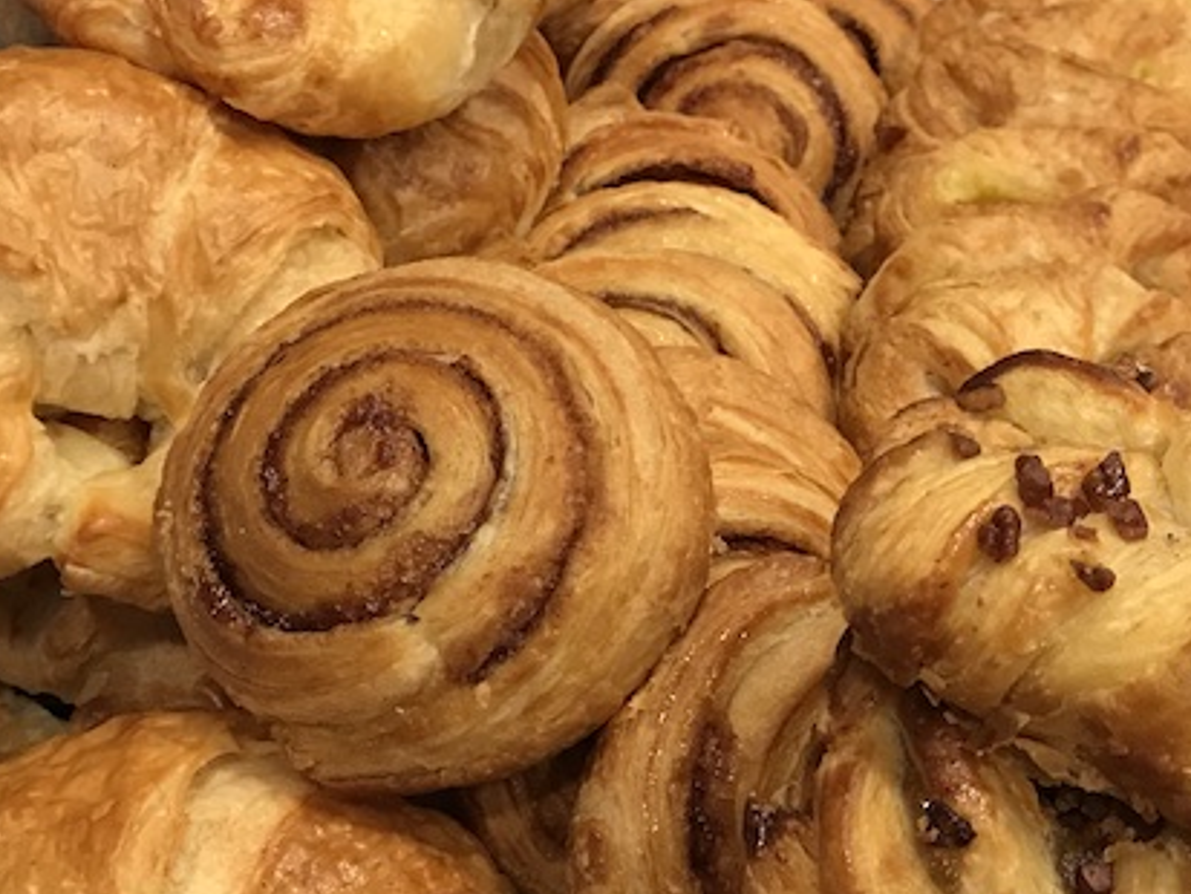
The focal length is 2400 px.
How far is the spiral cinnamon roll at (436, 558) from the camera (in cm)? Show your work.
Opposite edges: (158, 527), (715, 527)
Actual span ≈ 9.2 cm
Span in the image = 715 - 158 = 557 px
Distance = focal length × actual span / span in the image = 2400 × 9.2 / 557 = 39.6 cm
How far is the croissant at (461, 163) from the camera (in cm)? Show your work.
Opposite edges: (363, 207), (564, 95)
Actual span ≈ 5.0 cm
Span in the image = √((564 - 363)² + (207 - 95)²) = 230 px
Distance = focal length × actual span / span in the image = 2400 × 5.0 / 230 = 52.2 cm
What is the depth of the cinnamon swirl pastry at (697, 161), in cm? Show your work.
Opposite edges: (556, 185), (839, 231)
Actual span ≈ 6.7 cm
Span in the image = √((839 - 556)² + (231 - 185)²) = 287 px
Distance = focal length × actual span / span in the image = 2400 × 6.7 / 287 = 56.0 cm
